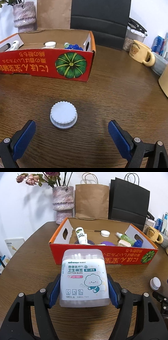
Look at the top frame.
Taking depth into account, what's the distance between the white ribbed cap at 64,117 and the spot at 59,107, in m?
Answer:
approx. 0.017 meters
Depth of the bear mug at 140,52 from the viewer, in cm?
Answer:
approx. 32.5 centimeters
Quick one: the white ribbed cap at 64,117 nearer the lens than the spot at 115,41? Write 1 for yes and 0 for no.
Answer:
1
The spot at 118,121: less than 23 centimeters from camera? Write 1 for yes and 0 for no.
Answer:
1
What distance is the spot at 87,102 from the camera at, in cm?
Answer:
approx. 16.0 centimeters
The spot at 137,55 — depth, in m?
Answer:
approx. 0.339 meters
